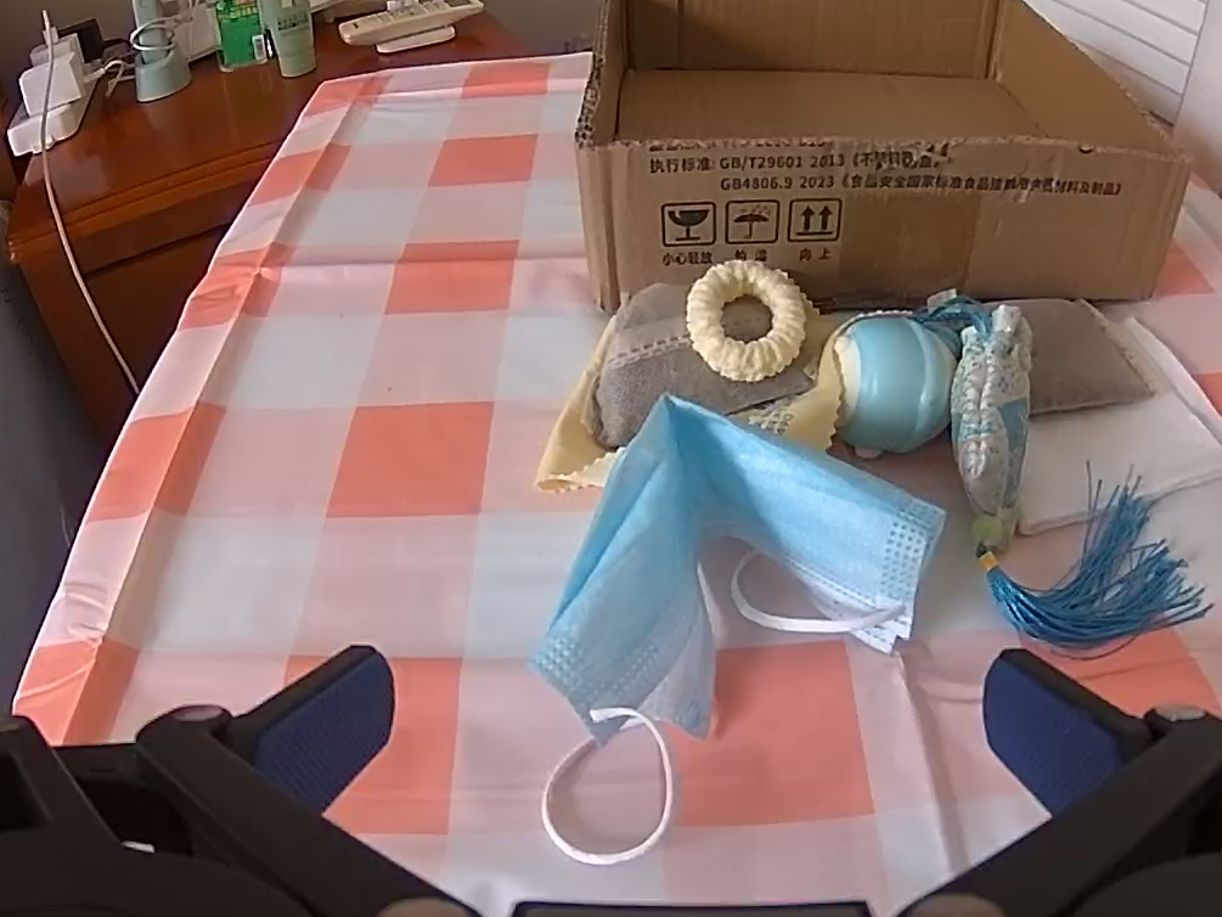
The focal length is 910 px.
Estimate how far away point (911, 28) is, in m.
0.522
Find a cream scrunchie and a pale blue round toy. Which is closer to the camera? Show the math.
Cream scrunchie: at (737, 280), depth ≈ 32.2 cm
Pale blue round toy: at (899, 367), depth ≈ 29.0 cm
Compare the depths: 29.0 < 32.2
Closer: pale blue round toy
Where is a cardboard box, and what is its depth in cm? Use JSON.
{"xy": [737, 142], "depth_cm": 31.9}
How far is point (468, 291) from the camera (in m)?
0.387
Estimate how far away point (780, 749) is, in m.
0.236
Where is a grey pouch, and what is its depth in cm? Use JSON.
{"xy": [1081, 356], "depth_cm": 33.3}
